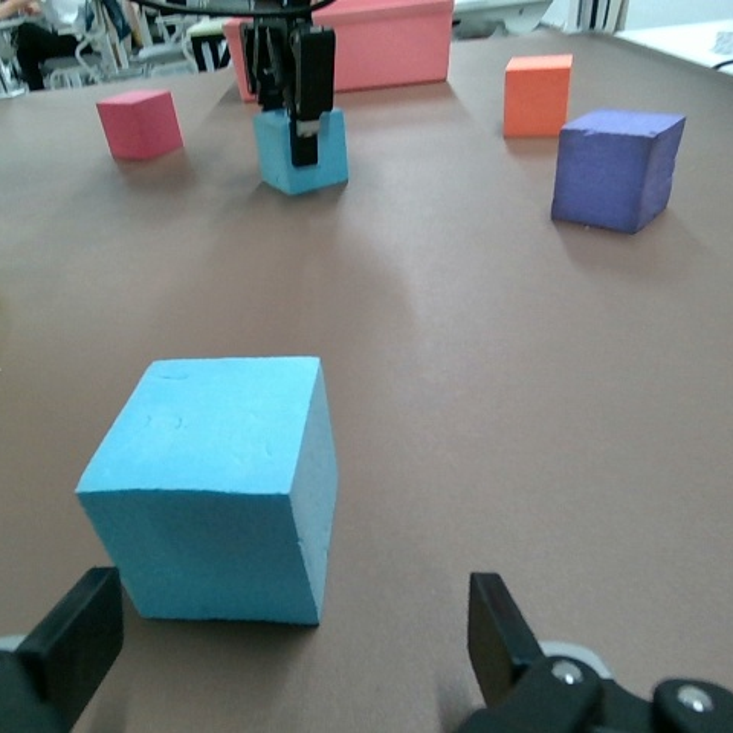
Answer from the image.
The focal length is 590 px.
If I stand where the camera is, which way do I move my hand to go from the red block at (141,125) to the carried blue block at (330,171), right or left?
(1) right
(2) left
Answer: 1
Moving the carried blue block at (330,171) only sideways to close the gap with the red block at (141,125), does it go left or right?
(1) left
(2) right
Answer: 1
